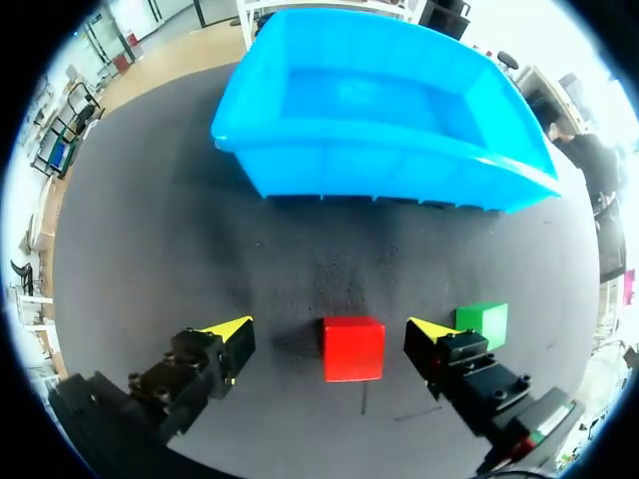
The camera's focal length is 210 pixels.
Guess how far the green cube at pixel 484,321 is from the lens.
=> 9.6 cm
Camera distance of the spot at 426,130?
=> 14.9 cm
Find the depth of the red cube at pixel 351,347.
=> 9.1 cm
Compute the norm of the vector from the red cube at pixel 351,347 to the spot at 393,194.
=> 9.3 cm
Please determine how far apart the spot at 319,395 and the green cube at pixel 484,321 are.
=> 11.2 cm
